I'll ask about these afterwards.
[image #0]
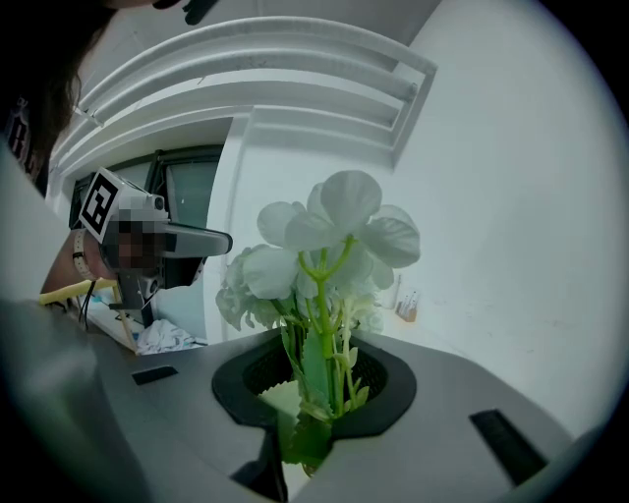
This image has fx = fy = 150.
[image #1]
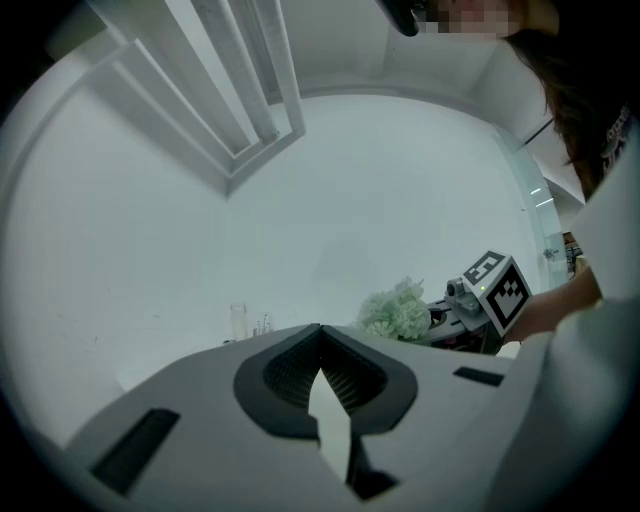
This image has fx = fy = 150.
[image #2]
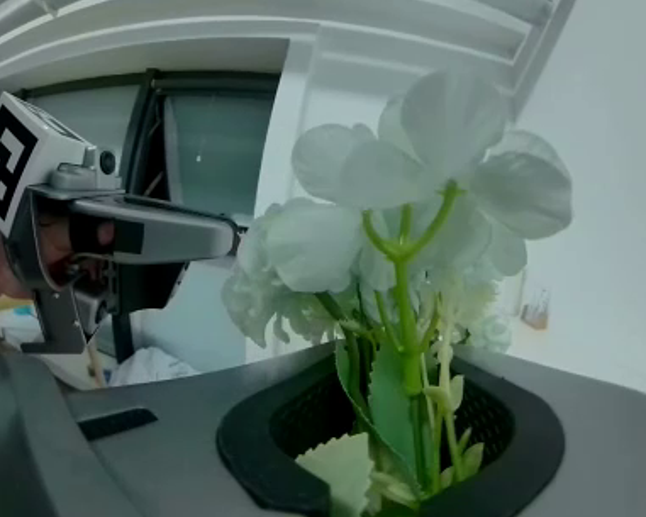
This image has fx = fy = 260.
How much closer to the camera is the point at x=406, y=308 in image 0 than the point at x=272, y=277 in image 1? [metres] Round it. 0.14
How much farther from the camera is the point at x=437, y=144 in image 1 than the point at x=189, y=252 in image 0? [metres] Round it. 0.62
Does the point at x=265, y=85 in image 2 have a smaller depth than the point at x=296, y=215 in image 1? no
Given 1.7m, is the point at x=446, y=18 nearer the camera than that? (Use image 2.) yes
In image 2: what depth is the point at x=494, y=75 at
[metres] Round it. 0.78
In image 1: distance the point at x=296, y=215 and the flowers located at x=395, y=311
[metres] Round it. 0.68
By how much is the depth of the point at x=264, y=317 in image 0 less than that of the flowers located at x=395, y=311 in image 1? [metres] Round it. 0.06
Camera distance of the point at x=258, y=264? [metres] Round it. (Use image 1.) 0.74
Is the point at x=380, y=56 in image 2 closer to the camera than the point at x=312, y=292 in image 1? no
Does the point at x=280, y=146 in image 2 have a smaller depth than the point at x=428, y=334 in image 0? no
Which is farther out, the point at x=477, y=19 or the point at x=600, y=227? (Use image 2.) point at x=477, y=19
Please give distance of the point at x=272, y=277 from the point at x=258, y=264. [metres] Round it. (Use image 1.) 0.10
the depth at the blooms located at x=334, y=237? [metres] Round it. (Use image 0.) 0.09
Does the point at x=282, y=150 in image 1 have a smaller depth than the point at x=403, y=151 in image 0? no
